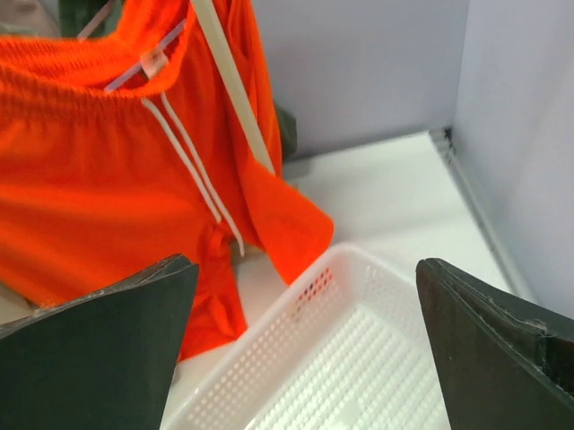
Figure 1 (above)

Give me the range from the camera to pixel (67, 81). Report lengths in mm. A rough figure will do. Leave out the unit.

368

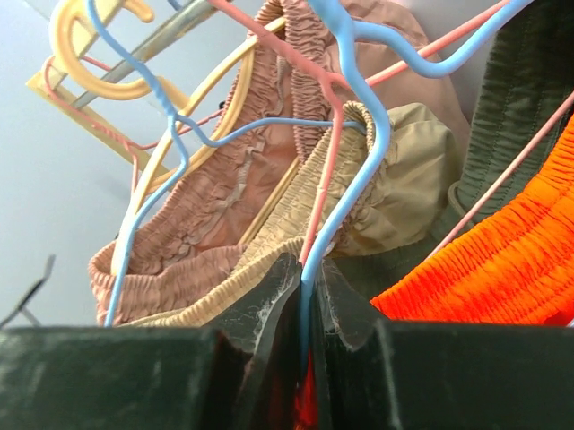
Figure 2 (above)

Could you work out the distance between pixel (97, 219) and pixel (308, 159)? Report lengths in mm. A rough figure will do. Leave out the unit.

557

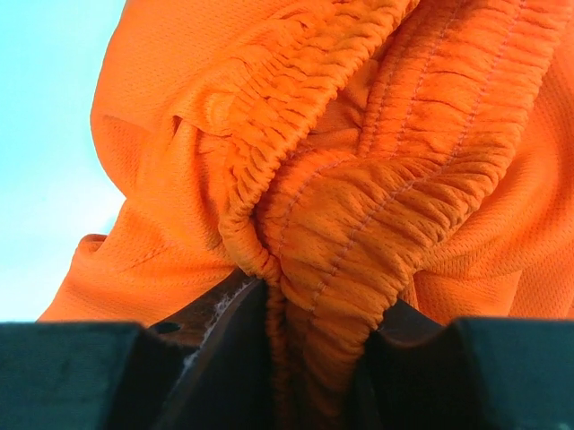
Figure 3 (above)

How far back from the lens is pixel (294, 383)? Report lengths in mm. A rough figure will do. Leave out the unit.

96

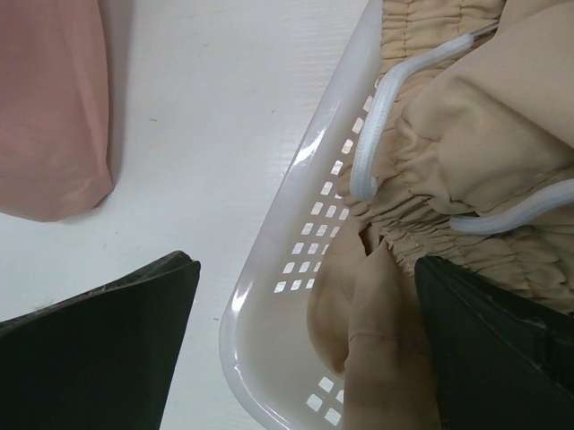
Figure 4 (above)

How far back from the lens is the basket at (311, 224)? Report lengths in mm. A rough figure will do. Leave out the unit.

177

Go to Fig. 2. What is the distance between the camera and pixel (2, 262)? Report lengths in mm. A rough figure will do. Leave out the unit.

632

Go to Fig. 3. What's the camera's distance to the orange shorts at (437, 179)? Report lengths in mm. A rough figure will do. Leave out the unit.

95

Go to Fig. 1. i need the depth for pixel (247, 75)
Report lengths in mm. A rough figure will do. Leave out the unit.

476

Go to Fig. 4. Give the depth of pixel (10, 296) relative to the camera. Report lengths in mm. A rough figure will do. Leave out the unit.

398

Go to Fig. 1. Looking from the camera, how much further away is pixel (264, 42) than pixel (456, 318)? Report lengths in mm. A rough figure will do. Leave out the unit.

524

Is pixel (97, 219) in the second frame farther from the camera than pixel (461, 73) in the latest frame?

Yes

